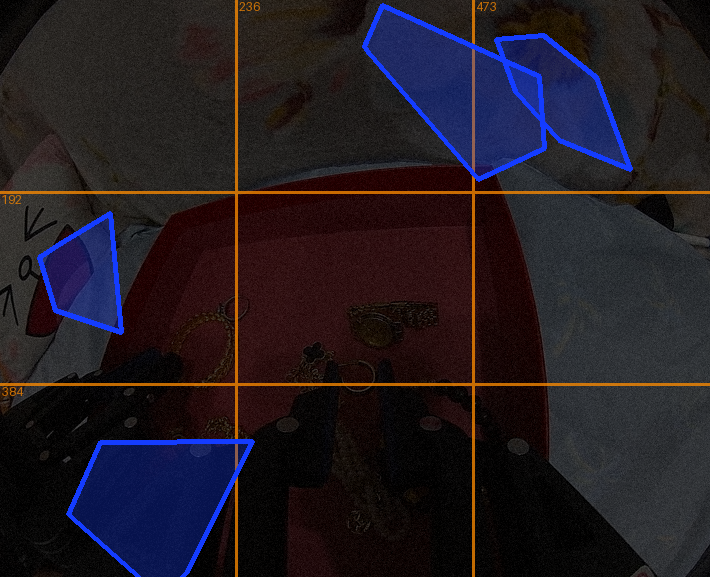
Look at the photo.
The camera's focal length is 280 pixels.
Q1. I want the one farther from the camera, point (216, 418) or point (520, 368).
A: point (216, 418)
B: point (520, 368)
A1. A

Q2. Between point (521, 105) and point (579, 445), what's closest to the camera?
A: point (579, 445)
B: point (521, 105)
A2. A

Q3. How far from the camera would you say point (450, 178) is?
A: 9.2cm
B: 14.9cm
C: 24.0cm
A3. B

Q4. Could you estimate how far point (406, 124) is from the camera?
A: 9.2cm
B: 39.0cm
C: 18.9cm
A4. C

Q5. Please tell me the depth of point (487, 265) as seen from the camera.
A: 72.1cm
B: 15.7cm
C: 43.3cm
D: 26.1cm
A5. B

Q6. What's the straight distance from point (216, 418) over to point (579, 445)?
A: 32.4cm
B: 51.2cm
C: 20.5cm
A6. C

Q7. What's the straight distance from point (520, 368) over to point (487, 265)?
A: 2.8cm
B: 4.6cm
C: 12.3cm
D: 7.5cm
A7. D

